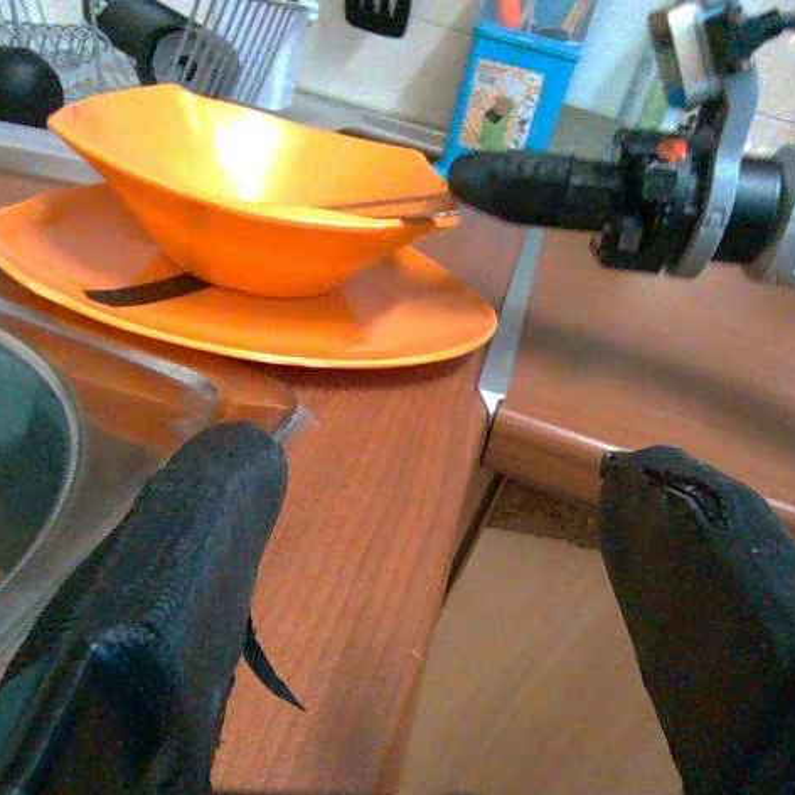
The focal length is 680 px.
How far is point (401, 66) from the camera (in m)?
0.77
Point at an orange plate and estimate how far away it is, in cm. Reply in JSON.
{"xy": [66, 243], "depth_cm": 30.1}
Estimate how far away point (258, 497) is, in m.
0.09
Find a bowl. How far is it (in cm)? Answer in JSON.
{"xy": [206, 167], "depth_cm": 37.3}
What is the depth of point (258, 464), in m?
0.09
